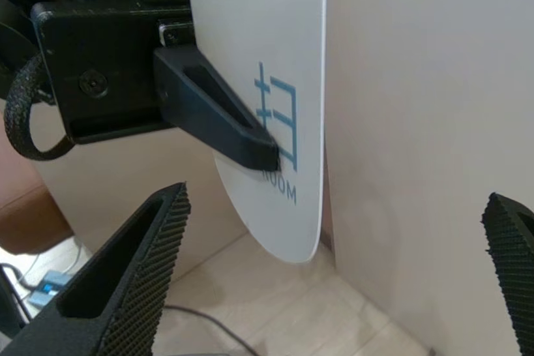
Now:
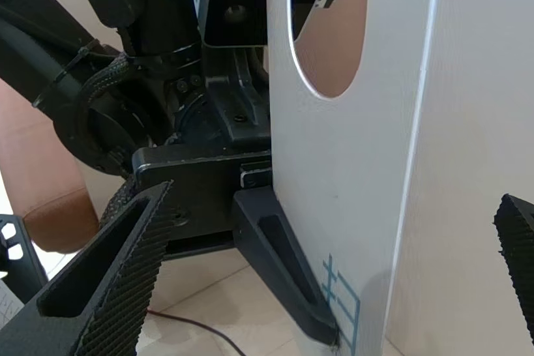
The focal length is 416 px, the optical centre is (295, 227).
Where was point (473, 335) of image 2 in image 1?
[454, 289]
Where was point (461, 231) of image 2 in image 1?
[431, 186]
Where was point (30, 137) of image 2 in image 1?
out of view
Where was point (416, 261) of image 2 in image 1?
[392, 222]
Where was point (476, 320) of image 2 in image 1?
[455, 274]
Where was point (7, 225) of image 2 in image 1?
out of view
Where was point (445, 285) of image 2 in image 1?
[422, 243]
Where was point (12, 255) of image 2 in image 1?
out of view
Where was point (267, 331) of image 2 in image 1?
[253, 308]
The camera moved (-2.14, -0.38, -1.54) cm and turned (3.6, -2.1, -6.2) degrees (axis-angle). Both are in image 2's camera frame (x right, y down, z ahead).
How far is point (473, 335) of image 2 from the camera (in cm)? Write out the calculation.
Same point in image 1: (454, 289)
Lens distortion: small
Without the rotation = (454, 289) rotated by (-3.6, 2.1, 6.2) degrees = (465, 335)
Disparity in x = 465 - 473 = -8 px, too small to triangulate
Depth: about 66.5 cm
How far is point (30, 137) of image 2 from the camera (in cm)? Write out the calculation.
Same point in image 1: out of view, so can't triangulate
Depth: about 92.9 cm
